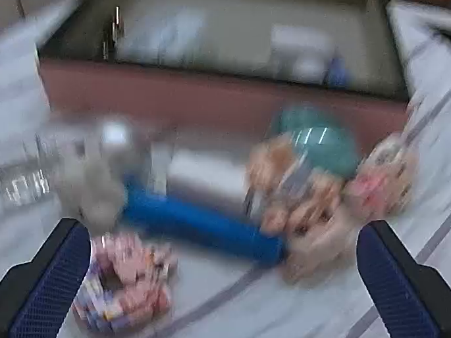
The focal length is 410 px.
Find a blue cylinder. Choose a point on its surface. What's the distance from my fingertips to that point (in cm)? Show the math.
Where the fingertips would meet: pixel (224, 231), depth ≈ 12.9 cm
Blue cylinder: pixel (203, 224), depth ≈ 22.3 cm
Forward = object depth − fingertip depth = 22.3 − 12.9 = 9.4 cm
Right of the fingertips ≈ -1.1 cm
Down from the fingertips ≈ 2.2 cm
Straight-line distance = √(forward² + right² + down²) = √(9.4² + (-1.1)² + 2.2²) = 9.7 cm
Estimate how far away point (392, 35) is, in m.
0.315
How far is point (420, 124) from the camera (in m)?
0.305
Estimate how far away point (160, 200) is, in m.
0.234
